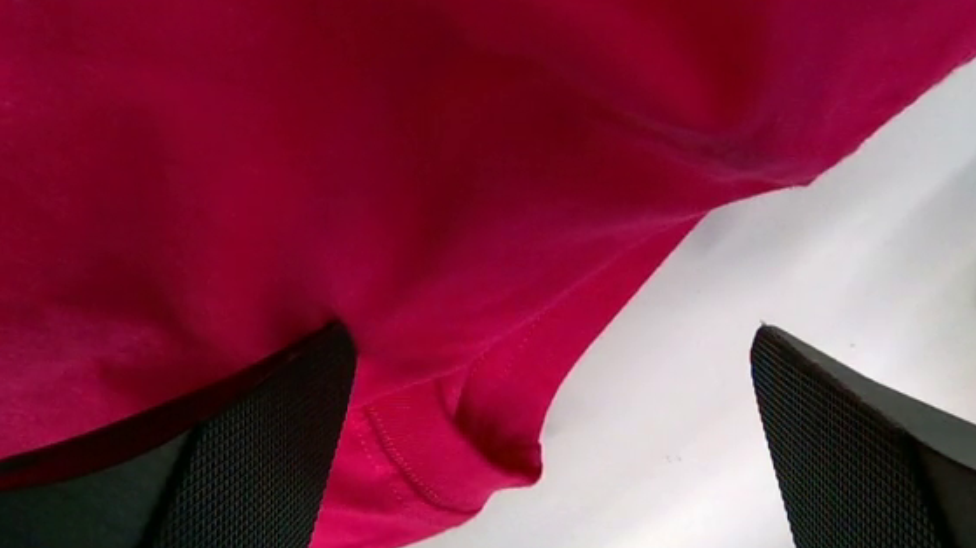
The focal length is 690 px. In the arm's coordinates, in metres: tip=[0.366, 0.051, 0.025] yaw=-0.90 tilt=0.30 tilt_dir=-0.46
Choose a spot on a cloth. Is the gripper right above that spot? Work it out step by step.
Cloth: pixel (419, 91)
Where the gripper would land: (539, 313)
Offset right in the image ≈ -0.018 m
Offset up in the image ≈ 0.056 m
Image right, in the arm's axes = (cos(yaw), sin(yaw)) = (cos(-0.90), sin(-0.90)) = (0.622, -0.783)
Image up, in the arm's axes = (-sin(yaw), cos(yaw)) = (0.783, 0.622)
Move = offset right × image right + offset up × image up = -0.018 × (0.622, -0.783) + 0.056 × (0.783, 0.622) = (0.033, 0.049) m
Target = tip + move = (0.366, 0.051) + (0.033, 0.049) = (0.399, 0.100) m
Distance to move = √(0.033² + 0.049²) = 0.059 m
Lined up (within 0.02 m)? 0.059 ≥ 0.02, so no
